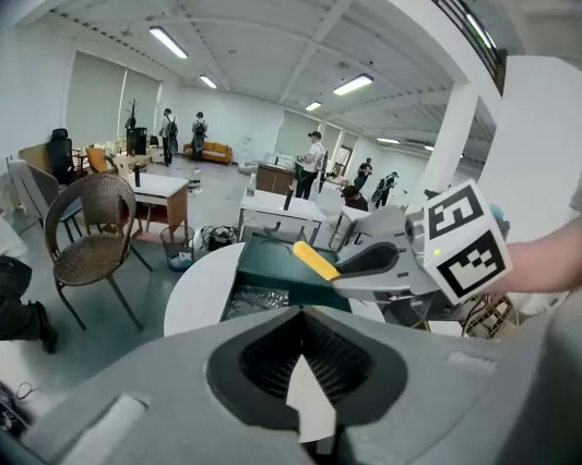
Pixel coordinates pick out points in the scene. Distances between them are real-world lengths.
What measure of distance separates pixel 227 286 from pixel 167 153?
5435mm

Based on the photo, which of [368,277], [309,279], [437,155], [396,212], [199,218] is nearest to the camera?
[368,277]

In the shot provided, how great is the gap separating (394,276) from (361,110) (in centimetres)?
493.8

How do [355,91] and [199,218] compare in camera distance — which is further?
[355,91]

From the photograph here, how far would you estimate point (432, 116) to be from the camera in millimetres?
2261

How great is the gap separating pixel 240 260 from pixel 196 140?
6.05 m

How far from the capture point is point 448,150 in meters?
1.16

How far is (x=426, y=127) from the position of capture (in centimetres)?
288.2

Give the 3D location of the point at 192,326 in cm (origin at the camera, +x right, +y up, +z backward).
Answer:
(-17.6, -16.8, -25.1)

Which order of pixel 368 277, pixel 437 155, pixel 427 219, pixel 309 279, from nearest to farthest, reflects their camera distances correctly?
pixel 427 219 < pixel 368 277 < pixel 309 279 < pixel 437 155

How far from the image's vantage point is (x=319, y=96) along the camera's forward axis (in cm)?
375.7

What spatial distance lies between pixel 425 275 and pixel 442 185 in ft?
6.31

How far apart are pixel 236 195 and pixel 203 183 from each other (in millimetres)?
923

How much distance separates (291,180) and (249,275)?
3381 mm

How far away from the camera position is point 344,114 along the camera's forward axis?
4245mm

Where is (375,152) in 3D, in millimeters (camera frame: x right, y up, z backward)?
(2956, 2848, -5027)

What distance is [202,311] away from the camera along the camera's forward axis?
28.4 centimetres

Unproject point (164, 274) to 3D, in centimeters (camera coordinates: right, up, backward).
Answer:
(-95.0, -32.1, -106.8)

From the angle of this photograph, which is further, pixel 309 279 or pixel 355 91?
pixel 355 91

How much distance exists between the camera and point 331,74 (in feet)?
8.00

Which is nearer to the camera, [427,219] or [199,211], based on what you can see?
[427,219]

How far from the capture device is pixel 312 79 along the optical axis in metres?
2.83

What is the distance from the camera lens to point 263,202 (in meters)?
1.36
